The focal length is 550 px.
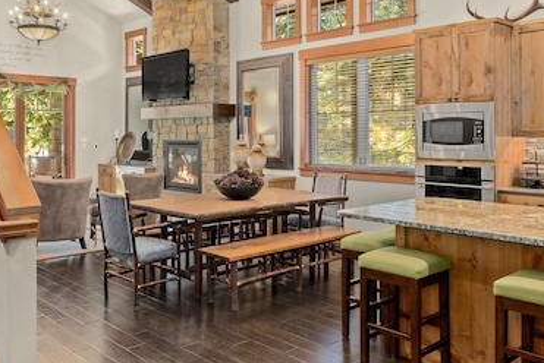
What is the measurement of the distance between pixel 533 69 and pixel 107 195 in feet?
13.2

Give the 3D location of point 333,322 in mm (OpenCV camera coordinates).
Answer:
(422, 999, 4084)

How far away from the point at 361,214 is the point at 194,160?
18.4 ft

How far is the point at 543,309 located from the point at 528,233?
13.7 inches

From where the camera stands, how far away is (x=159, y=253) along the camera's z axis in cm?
437

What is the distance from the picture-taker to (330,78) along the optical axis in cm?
735

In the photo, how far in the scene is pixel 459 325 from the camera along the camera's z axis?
128 inches

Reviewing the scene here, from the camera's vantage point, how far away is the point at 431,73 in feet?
18.6

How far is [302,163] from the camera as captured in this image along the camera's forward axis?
25.1 feet

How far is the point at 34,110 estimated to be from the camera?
9759 mm

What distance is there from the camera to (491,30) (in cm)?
519

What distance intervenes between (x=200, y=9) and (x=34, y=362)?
691 centimetres

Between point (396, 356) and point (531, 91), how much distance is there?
3.15 metres

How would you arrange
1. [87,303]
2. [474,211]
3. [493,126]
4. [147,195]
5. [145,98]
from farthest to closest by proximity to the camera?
[145,98] → [147,195] → [493,126] → [87,303] → [474,211]

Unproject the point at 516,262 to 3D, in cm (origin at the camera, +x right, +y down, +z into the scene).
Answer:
(125, 41, 307)

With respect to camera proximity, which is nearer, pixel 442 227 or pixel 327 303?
pixel 442 227

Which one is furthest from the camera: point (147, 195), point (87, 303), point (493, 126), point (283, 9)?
point (283, 9)

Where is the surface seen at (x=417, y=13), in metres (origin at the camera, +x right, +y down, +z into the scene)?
(1.63, -1.92, 6.35)

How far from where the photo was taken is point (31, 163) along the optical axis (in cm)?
824

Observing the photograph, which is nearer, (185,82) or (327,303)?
(327,303)

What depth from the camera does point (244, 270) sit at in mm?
5258

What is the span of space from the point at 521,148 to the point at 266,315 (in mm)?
3158

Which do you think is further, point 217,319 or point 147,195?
point 147,195
